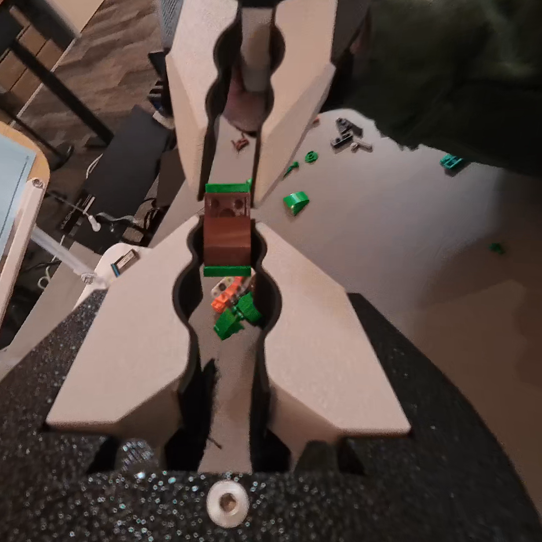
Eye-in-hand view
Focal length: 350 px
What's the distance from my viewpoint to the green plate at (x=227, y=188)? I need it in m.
Looks like 0.122 m.

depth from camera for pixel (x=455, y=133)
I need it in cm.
I'd estimate 26.4 cm.

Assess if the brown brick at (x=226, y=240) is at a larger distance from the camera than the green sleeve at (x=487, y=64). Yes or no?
no

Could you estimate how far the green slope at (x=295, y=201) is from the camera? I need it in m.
Around 0.406 m.

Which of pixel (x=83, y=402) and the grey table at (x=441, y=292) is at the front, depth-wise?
Pixel (x=83, y=402) is in front.

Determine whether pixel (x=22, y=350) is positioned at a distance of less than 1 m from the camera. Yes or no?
yes

